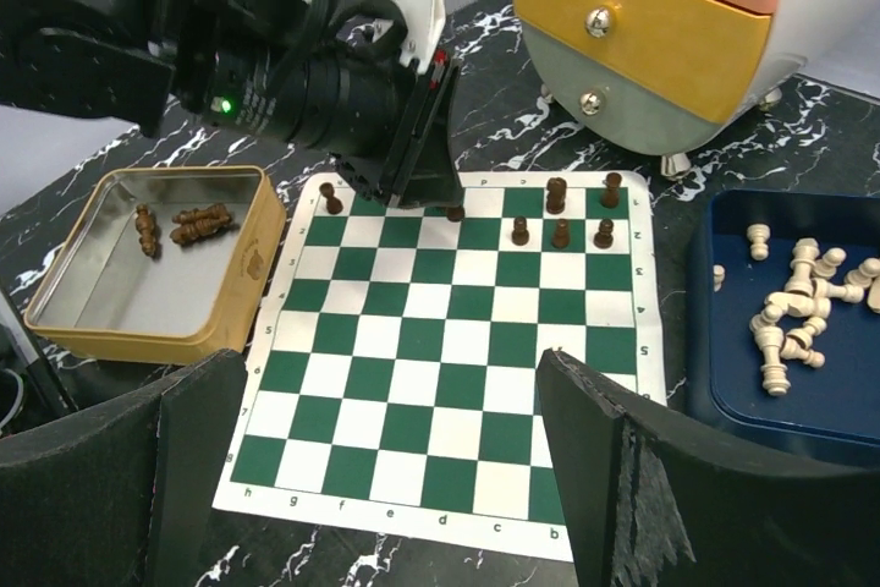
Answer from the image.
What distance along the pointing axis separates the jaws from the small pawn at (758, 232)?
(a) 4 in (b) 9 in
b

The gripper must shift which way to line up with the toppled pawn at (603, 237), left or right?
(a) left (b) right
b

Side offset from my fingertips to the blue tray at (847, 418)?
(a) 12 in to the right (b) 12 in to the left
a

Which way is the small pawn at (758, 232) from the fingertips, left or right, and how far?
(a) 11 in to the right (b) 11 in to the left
a

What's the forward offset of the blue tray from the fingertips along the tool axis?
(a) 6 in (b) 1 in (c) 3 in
c

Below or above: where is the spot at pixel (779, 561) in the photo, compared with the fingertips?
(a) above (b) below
b

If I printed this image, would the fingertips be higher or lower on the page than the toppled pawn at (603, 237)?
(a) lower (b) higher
a

